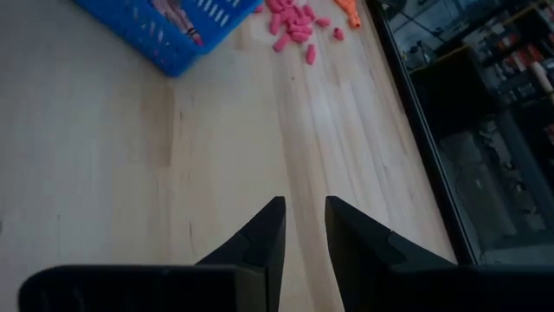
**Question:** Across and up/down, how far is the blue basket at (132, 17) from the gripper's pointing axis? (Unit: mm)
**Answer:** 116mm left, then 79mm up

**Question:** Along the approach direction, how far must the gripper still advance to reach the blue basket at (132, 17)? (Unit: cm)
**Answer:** 12.5cm

